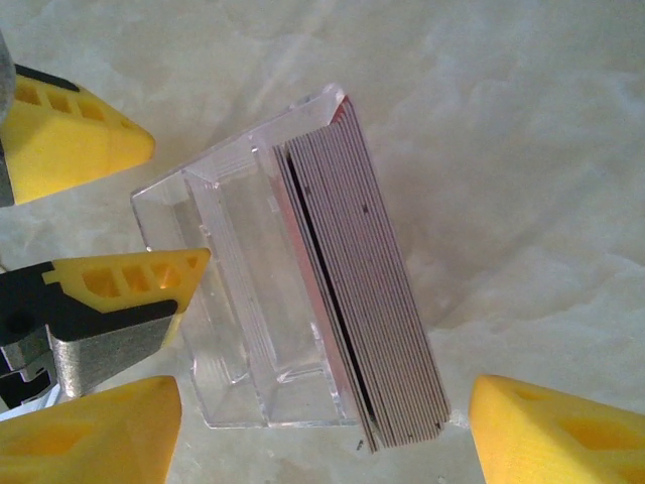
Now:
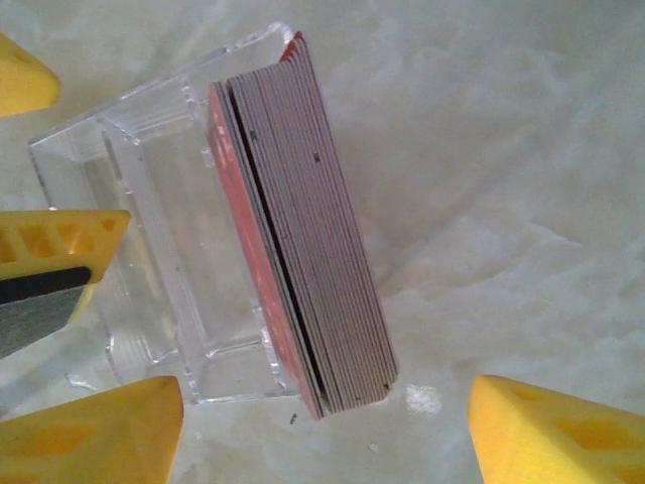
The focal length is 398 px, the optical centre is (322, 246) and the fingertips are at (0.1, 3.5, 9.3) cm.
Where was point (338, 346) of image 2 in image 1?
[389, 384]
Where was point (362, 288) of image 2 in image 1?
[411, 328]
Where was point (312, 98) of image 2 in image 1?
[360, 155]
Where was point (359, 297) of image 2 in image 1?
[408, 337]
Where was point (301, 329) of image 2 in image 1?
[354, 365]
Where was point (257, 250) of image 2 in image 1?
[313, 291]
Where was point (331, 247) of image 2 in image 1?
[380, 290]
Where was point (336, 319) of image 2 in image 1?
[386, 357]
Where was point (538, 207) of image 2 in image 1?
[615, 236]
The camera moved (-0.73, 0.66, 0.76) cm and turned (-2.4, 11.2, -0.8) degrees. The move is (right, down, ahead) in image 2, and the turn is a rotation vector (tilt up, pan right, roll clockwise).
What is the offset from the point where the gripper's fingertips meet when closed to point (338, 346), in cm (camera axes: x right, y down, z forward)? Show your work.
Match in image 1: (389, 384)
Lens distortion: small
With the camera's turn undone = (389, 384) rotated by (2.4, -11.2, 0.8) degrees = (308, 364)
Disparity in x = 308 - 338 = -30 px
Pixels from centre = 308 - 322 = -14 px
Depth = (focal length * move right - pixels from centre * move ahead) / disparity = (398 * (-0.73) - (-14) * 0.76) / (-30) = (-290.54 - (-10.64)) / (-30) = -279.9 / (-30) = 9.3 cm
Right of the camera = (x - centre x) * depth / focal length = (338 - 322) * 9.3 / 398 = 0.4 cm
Down from the camera = (y - centre y) * depth / focal length = (346 - 246) * 9.3 / 398 = 2.3 cm
Offset = (right, down, depth) - fingertips = (0.4, 2.3, 9.3) - (0.1, 3.5, 9.3) = (0.3, -1.2, 0.0) cm
Would closing now pinch that exact spot? maybe
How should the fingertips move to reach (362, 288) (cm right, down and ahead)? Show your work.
Match in image 1: (411, 328)
Lens distortion: small
With the camera's turn undone = (411, 328) rotated by (2.4, -11.2, 0.8) degrees = (330, 310)
Disparity in x = 330 - 362 = -32 px
Pixels from centre = 330 - 322 = 8 px
Depth = (focal length * move right - pixels from centre * move ahead) / disparity = (398 * (-0.73) - 8 * 0.76) / (-32) = (-290.54 - 6.08) / (-32) = -296.62 / (-32) = 9.3 cm
Right of the camera = (x - centre x) * depth / focal length = (362 - 322) * 9.3 / 398 = 0.9 cm
Down from the camera = (y - centre y) * depth / focal length = (288 - 246) * 9.3 / 398 = 1.0 cm
Offset = (right, down, depth) - fingertips = (0.9, 1.0, 9.3) - (0.1, 3.5, 9.3) = (0.8, -2.5, 0.0) cm
Would closing now pinch that exact spot? no
